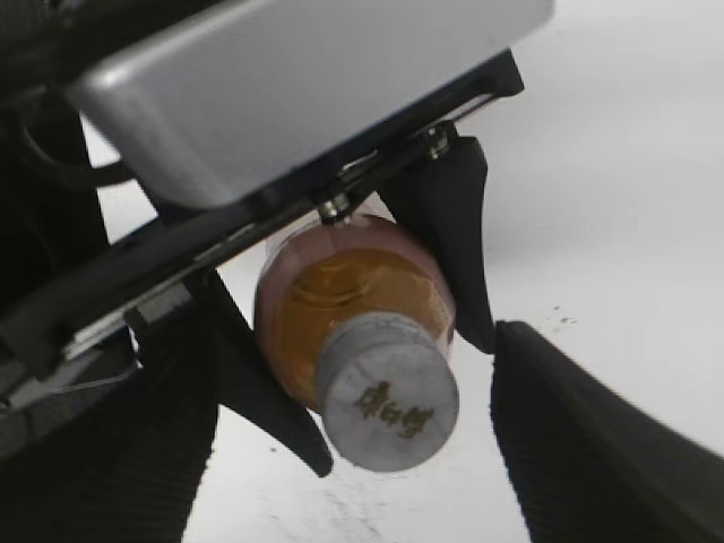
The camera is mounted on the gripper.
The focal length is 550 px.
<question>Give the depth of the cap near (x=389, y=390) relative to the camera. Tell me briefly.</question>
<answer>That's 11.1 cm.</answer>
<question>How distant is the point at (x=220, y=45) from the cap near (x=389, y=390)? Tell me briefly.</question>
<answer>7.2 cm or so.</answer>
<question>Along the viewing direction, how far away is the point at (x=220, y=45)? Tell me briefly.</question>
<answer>Looks like 6.6 cm.</answer>
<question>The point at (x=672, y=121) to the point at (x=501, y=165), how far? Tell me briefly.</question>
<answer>About 10.8 cm.</answer>
